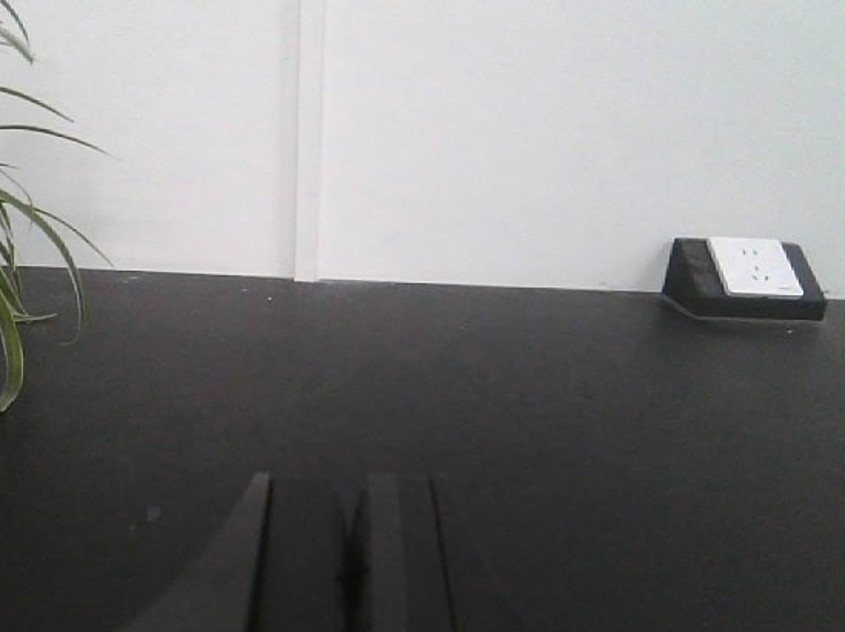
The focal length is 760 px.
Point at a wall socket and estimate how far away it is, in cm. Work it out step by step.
Location: (754, 268)
Edges: (717, 266), (794, 268)
Size in the image = √((794 − 717)² + (268 − 266)²) = 77 px
Actual size ≈ 8.9 cm
Distance from the camera = focal length × actual size ÷ size in the image = 760 × 8.9 ÷ 77 = 87.8 cm
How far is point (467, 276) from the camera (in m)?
0.904
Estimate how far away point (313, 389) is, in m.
0.602
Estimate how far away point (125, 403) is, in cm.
56.3
